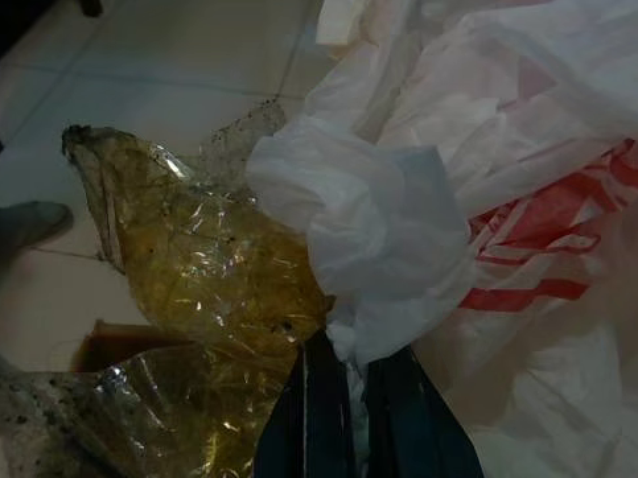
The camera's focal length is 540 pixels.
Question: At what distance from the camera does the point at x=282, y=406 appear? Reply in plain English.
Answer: In camera coordinates, the point at x=282, y=406 has a depth of 8.0 cm.

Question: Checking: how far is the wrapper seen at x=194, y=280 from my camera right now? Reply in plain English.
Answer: The distance between the lens and the wrapper seen at x=194, y=280 is 11.3 cm.

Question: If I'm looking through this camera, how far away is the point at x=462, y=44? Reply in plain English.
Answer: The distance between the lens and the point at x=462, y=44 is 11.6 cm.

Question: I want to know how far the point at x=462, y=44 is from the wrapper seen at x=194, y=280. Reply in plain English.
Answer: The distance of the point at x=462, y=44 from the wrapper seen at x=194, y=280 is about 7.6 cm.

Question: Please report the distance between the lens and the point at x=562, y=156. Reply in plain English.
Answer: The point at x=562, y=156 has a depth from the camera of 9.6 cm.

